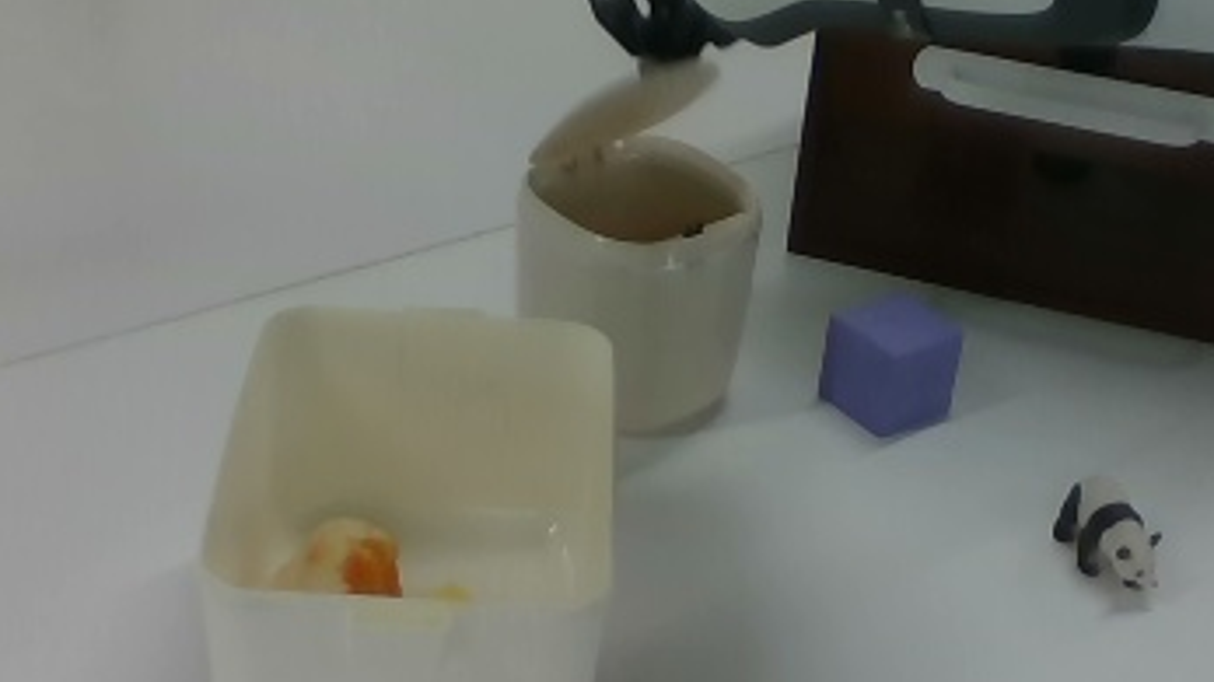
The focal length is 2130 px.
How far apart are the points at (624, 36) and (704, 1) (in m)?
0.236
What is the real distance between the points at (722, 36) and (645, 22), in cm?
4.5
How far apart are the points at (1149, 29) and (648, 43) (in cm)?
43.3
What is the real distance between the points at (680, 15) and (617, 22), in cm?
3.5
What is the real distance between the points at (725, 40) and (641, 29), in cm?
5.1
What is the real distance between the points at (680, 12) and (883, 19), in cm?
29.3
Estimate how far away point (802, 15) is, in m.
0.920
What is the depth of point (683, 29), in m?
1.184
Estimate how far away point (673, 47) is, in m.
1.206
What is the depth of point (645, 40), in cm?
119.1
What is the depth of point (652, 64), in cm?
122.6
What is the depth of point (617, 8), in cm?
115.4
